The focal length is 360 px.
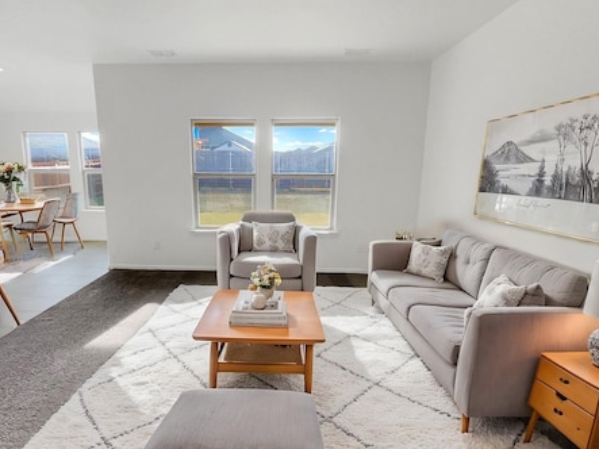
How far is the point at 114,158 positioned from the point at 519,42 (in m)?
4.49

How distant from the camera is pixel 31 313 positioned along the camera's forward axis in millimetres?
3322

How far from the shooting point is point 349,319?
11.3ft

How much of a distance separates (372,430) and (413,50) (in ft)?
12.5

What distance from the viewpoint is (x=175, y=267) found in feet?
16.3

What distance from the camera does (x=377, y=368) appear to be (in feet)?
8.68

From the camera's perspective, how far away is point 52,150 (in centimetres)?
643

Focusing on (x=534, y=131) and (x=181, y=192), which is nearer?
(x=534, y=131)

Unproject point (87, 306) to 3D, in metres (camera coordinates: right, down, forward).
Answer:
(-2.18, 0.84, 3.50)

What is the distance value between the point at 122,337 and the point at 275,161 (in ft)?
9.52

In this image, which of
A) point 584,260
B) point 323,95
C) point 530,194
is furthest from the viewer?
point 323,95

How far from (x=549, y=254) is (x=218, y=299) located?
94.2 inches

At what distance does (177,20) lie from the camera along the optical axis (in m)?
3.14

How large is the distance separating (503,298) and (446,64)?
300 cm

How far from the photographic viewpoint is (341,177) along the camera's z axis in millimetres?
4851

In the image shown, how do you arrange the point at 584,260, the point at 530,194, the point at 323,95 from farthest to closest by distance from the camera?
1. the point at 323,95
2. the point at 530,194
3. the point at 584,260

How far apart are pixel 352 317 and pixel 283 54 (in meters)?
2.99

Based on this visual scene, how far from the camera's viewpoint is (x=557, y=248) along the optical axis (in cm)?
259

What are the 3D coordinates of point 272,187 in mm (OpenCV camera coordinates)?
(-391, -500, 4900)

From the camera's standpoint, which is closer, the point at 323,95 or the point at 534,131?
the point at 534,131

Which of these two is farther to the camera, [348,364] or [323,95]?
[323,95]

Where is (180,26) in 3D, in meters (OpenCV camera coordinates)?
(-1.10, -1.81, 3.27)

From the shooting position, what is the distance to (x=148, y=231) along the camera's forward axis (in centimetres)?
485
